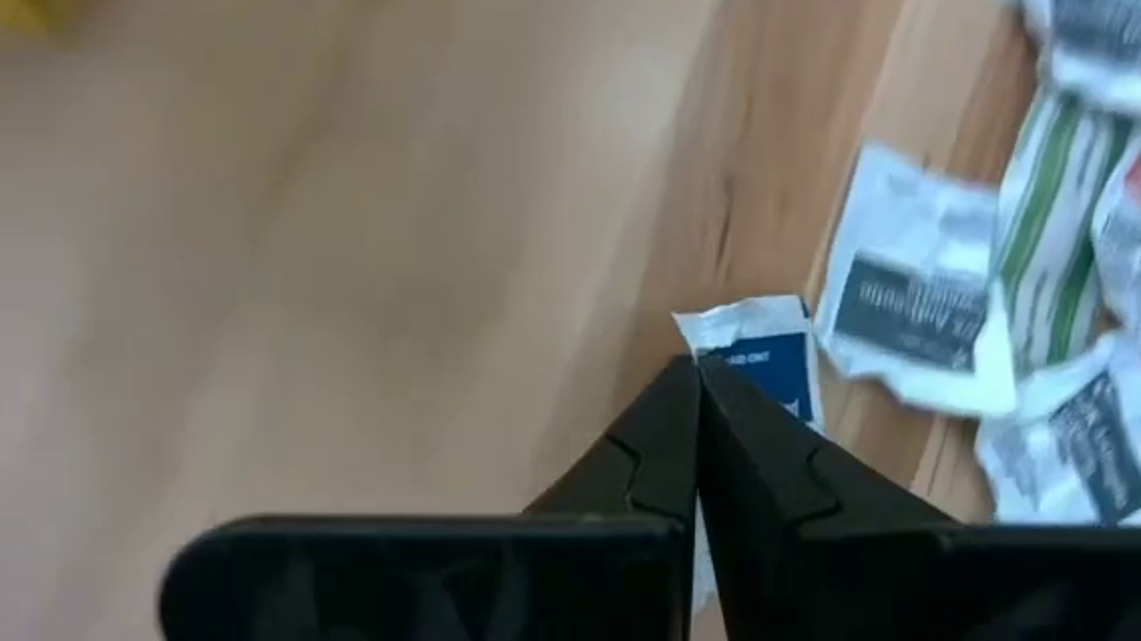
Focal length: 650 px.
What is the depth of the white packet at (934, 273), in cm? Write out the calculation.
Physical size ≈ 5.6 cm
Edges: (905, 402), (955, 181)
Size in the image = √((955 − 905)² + (402 − 181)²) = 227 px
Depth = focal length × physical size / size in the image = 650 × 5.6 / 227 = 16.0 cm
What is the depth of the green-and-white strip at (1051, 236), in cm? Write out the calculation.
Physical size ≈ 7.0 cm
Edges: (1025, 369), (1079, 103)
Size in the image = √((1079 − 1025)² + (369 − 103)²) = 271 px
Depth = focal length × physical size / size in the image = 650 × 7.0 / 271 = 16.8 cm
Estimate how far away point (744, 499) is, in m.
0.076
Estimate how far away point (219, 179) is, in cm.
12.3
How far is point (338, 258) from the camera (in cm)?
12.8
